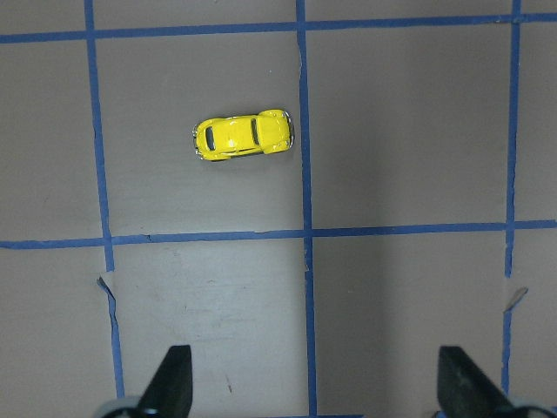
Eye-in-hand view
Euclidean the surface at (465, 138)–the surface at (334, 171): 0.157 metres
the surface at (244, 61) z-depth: 0.462 metres
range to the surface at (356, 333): 0.498 metres
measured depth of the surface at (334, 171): 0.476 metres
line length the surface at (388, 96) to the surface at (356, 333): 0.288 metres
